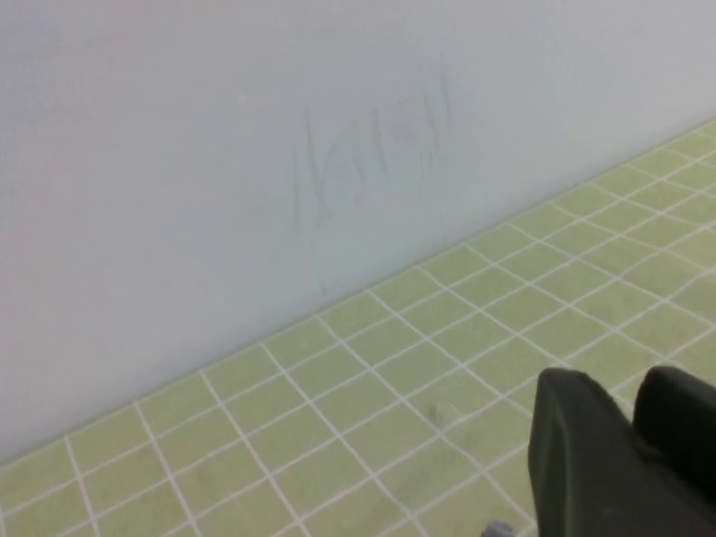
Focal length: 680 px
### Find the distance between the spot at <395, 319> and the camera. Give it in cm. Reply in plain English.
The range from the camera to the spot at <395, 319> is 49.9 cm.

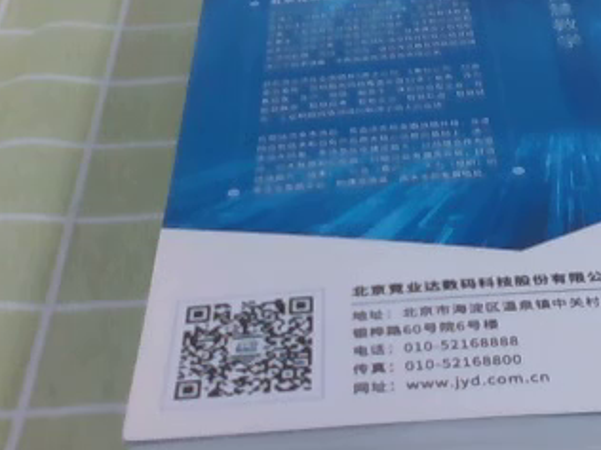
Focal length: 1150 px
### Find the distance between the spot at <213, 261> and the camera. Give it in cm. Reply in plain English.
The range from the camera to the spot at <213, 261> is 25.2 cm.

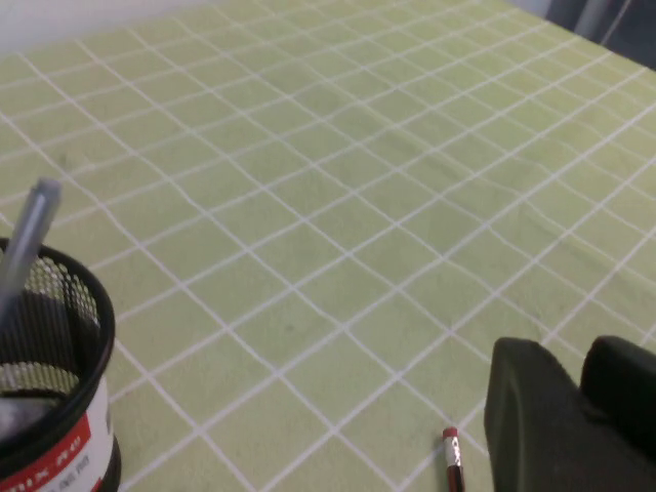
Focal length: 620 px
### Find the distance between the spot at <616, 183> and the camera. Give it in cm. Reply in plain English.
The range from the camera to the spot at <616, 183> is 47.8 cm.

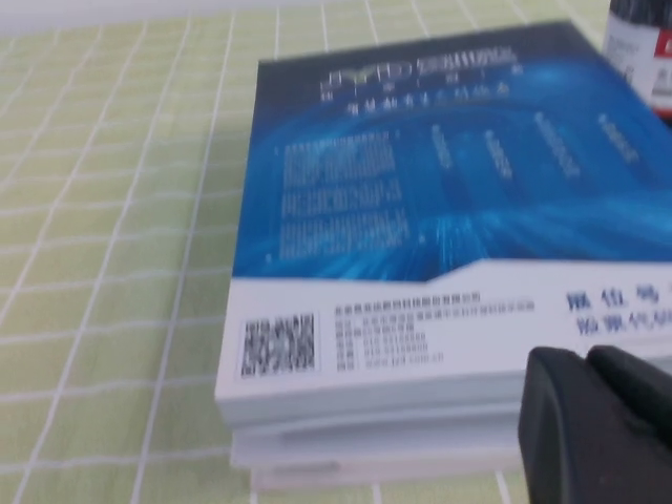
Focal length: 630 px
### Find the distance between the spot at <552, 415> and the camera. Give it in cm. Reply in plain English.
The range from the camera to the spot at <552, 415> is 9.3 cm.

